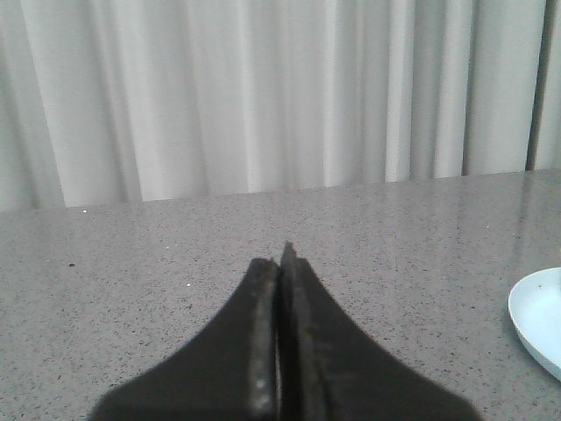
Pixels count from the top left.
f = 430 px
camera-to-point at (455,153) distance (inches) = 30
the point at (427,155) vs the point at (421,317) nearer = point at (421,317)
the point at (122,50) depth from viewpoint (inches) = 26
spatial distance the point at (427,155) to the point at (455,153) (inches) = 2
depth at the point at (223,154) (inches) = 29
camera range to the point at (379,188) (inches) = 29
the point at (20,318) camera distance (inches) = 17
